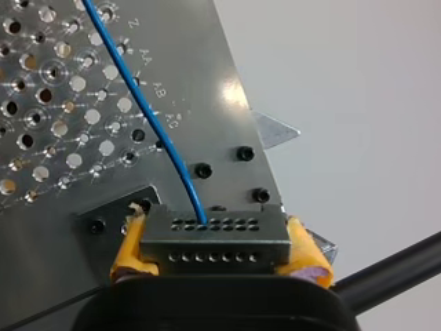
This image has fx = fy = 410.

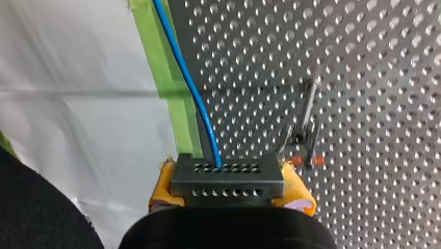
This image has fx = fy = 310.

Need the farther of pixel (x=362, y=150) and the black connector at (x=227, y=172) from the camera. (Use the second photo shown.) pixel (x=362, y=150)
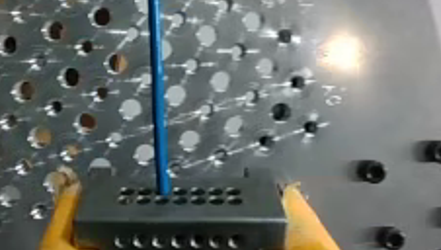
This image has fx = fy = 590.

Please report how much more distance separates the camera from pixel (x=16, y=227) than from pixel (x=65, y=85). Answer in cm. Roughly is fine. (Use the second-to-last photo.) 9
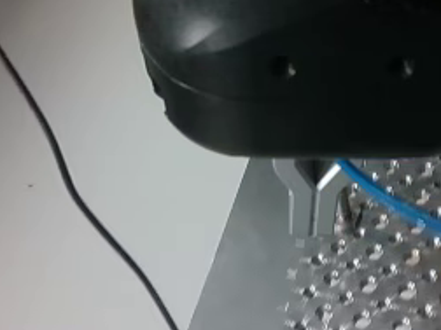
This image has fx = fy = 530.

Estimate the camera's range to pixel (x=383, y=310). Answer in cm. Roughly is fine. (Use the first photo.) 34
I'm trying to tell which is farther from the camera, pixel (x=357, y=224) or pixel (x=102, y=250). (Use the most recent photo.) pixel (x=102, y=250)
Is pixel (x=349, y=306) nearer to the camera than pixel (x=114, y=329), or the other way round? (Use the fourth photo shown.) pixel (x=349, y=306)
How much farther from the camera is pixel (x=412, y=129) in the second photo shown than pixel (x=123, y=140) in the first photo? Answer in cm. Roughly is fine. 10
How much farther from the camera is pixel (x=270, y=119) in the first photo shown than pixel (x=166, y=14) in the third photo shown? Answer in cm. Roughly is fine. 4
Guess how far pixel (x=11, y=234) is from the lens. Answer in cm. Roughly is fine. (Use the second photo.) 56
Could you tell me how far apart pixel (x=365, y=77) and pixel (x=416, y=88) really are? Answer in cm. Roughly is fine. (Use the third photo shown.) 2
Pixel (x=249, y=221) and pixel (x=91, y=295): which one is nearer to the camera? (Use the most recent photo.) pixel (x=249, y=221)
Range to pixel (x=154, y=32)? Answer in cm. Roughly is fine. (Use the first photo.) 24
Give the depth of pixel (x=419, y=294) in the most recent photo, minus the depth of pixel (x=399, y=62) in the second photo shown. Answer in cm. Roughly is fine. -5
